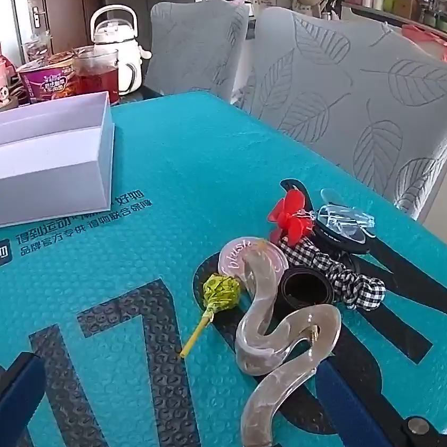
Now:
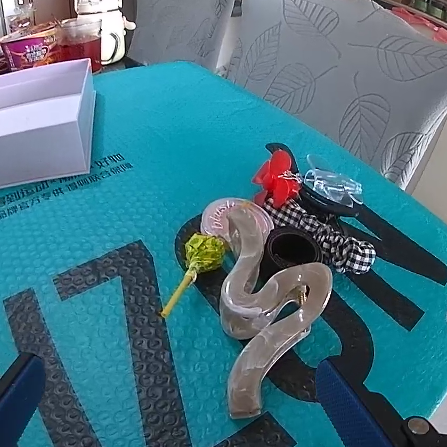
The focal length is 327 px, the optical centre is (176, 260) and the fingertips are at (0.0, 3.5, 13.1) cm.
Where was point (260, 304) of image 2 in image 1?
[273, 345]
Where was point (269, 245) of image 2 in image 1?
[283, 286]
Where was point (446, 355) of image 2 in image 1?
out of view
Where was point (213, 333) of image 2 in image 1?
[229, 371]
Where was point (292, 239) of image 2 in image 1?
[305, 279]
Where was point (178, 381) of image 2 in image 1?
[195, 415]
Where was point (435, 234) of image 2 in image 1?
[446, 265]
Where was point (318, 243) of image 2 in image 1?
[330, 281]
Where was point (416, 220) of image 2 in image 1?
[428, 252]
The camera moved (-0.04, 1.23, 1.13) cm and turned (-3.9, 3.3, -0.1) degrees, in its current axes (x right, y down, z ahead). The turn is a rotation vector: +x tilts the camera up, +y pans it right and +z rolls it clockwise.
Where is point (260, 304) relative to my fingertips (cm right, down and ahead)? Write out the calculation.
Match in image 1: (273, 345)
Lens distortion: too large to triangulate
Estimated depth: about 16.5 cm
Right of the camera = (x - centre x) * depth / focal length = (260 - 176) * 16.5 / 327 = 4.2 cm
Down from the camera = (y - centre y) * depth / focal length = (304 - 260) * 16.5 / 327 = 2.2 cm
Offset = (right, down, depth) - fingertips = (4.2, 2.2, 16.5) - (0.0, 3.5, 13.1) = (4.2, -1.3, 3.4) cm
Would the fingertips close on that exact spot? no
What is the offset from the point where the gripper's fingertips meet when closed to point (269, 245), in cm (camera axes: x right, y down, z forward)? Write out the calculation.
Match in image 1: (283, 286)
Lens distortion: small
Without the rotation = (283, 286) rotated by (3.9, -3.3, 0.1) degrees = (262, 264)
Disparity in y = 264 - 245 = 19 px
Pixels from centre = 264 - 260 = 4 px
Depth = (focal length * move down - pixels from centre * move ahead) / disparity = (327 * 1.23 - 4 * 1.13) / 19 = (402.21 - 4.52) / 19 = 397.69 / 19 = 20.9 cm
Right of the camera: about 6.1 cm
Down from the camera: about -0.9 cm
Offset = (right, down, depth) - fingertips = (6.1, -0.9, 20.9) - (0.0, 3.5, 13.1) = (6.1, -4.4, 7.8) cm
Would the fingertips close on that exact spot? no
